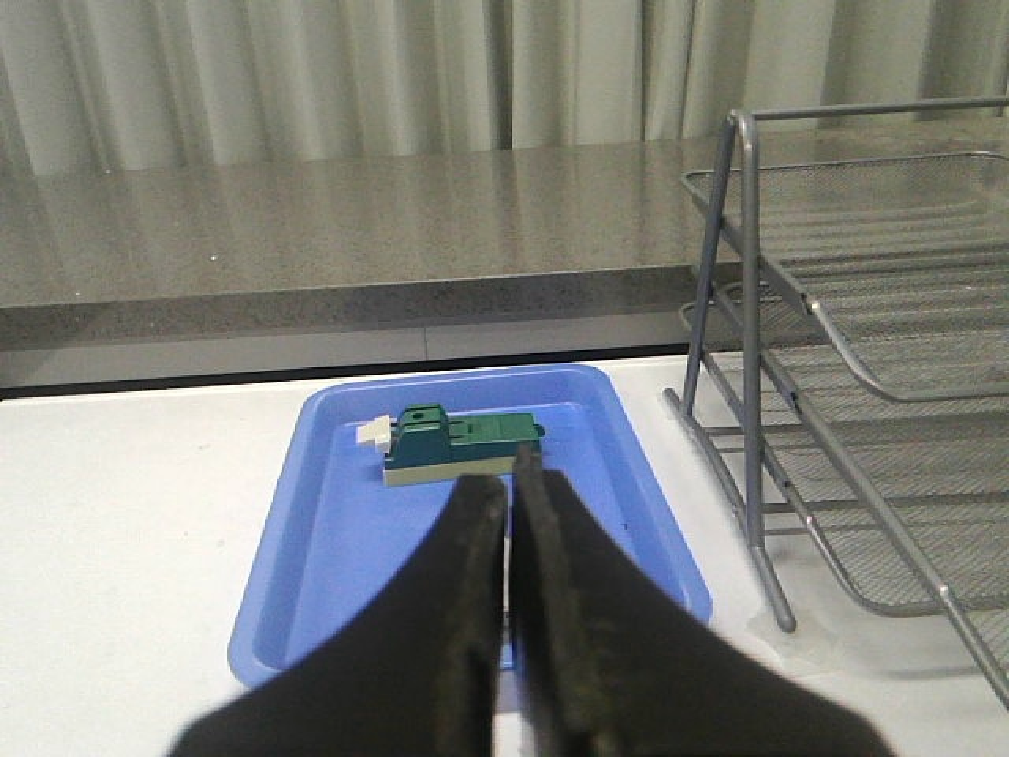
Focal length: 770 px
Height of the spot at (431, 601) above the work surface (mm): 288
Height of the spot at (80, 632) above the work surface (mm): 0
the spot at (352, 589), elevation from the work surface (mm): 0
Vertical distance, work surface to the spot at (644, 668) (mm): 292
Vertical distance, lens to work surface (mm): 346
